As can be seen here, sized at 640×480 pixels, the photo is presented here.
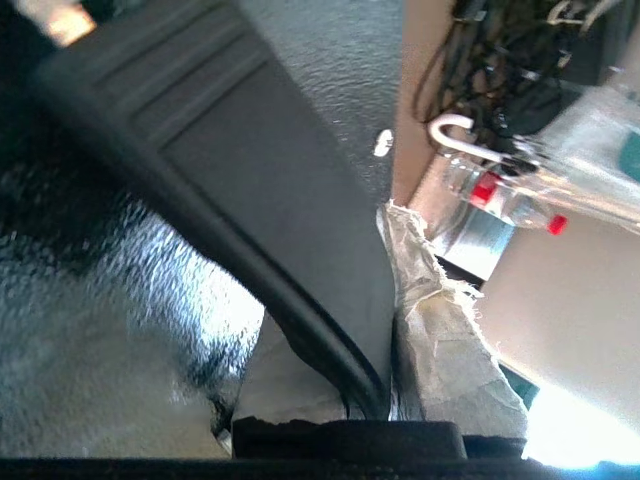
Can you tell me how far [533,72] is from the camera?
2.200 feet

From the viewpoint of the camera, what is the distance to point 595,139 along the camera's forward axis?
51.1 cm

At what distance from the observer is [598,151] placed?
51.0cm

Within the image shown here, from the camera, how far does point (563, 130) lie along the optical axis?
0.53 metres

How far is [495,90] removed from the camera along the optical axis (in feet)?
2.21

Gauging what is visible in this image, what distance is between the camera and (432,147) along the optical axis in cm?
65.8

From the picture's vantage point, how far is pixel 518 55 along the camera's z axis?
66.4cm
